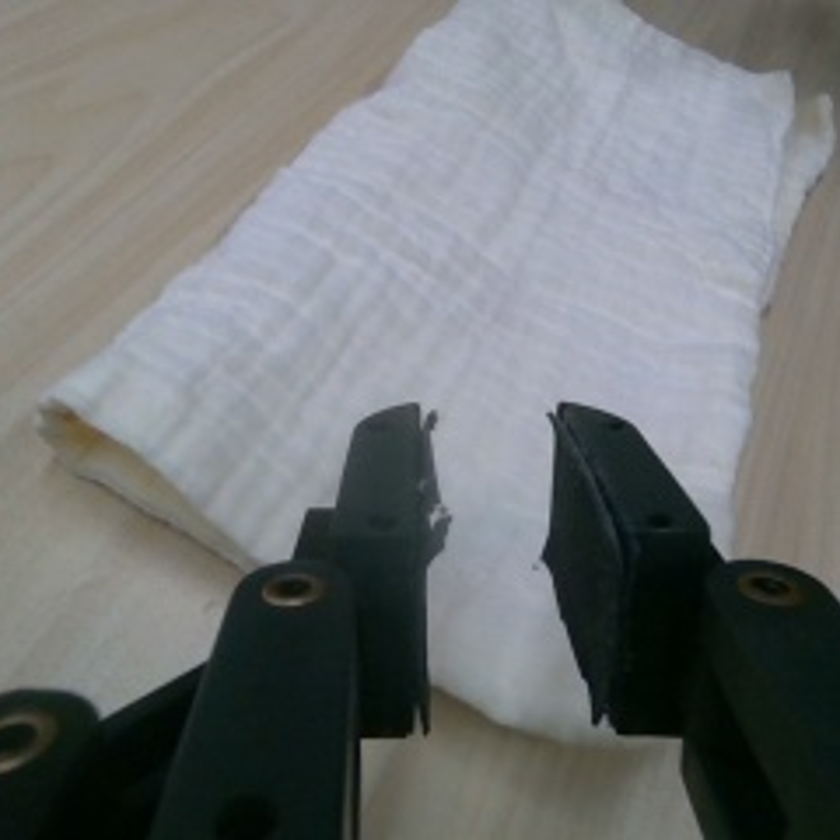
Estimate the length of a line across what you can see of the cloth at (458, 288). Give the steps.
True size ≈ 14.3 cm
Endpoints: (274, 179), (737, 454)
Size in the image = √((737 − 274)² + (454 − 179)²) = 539 px
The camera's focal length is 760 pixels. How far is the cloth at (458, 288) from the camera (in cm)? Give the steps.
Depth = focal length × true size / size in the image = 760 × 14.3 / 539 = 20.2 cm
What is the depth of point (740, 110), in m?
0.29
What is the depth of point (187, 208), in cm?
21.0
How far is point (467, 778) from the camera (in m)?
0.14
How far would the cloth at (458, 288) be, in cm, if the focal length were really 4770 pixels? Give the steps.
Depth = focal length × true size / size in the image = 4770 × 14.3 / 539 = 126.6 cm
